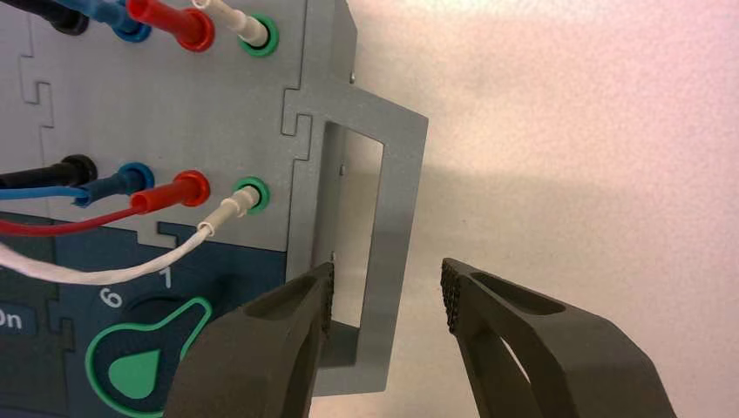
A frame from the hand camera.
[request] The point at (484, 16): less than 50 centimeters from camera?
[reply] yep
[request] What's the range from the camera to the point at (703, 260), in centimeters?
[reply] 22.4 centimeters
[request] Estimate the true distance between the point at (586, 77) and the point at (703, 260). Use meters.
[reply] 0.135 meters
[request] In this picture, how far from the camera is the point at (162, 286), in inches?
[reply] 6.1 inches
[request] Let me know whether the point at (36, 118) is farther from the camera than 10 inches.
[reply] nope
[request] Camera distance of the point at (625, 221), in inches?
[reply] 8.7 inches
